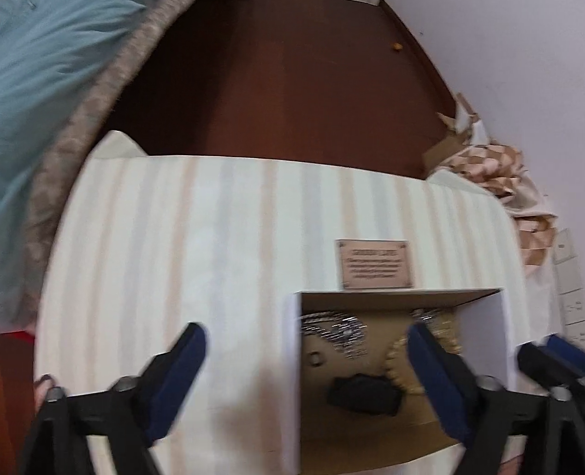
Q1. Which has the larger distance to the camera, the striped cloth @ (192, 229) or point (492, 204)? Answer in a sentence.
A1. Comparing point (492, 204) and the striped cloth @ (192, 229), the more distant object is point (492, 204).

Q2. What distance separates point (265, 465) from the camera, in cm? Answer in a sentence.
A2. Point (265, 465) sits 17.8 cm from the camera.

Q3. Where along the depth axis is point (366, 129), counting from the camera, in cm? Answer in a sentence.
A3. The distance from the camera to point (366, 129) is 94.5 cm.

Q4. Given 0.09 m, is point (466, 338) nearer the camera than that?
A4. no

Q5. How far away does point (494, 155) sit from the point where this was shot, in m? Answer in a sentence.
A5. The depth of point (494, 155) is 0.567 m.

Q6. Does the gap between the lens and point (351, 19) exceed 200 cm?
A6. no

